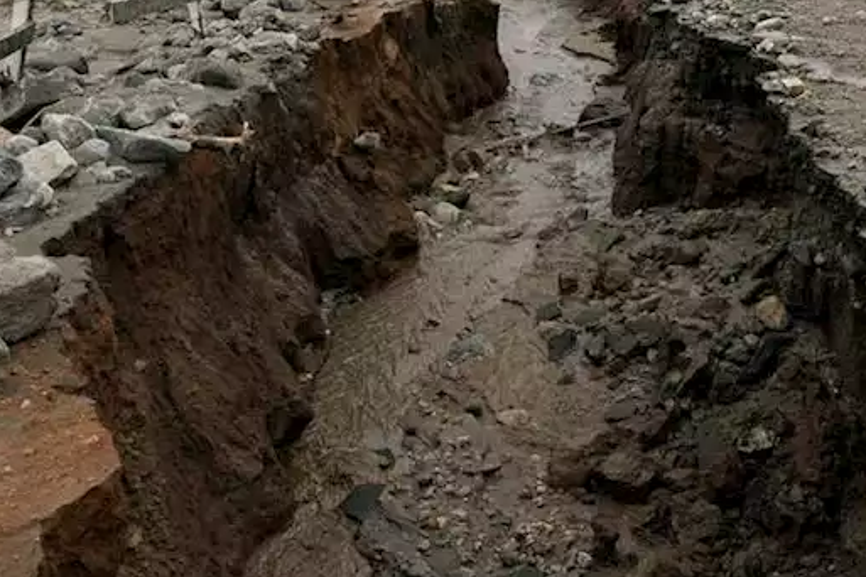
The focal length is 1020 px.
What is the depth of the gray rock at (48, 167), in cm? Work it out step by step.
Edges: (18, 163), (79, 163)
Real size ≈ 26.2 cm
Size in the image = 79 - 18 = 61 px
Distance = focal length × real size / size in the image = 1020 × 26.2 / 61 = 438.1 cm
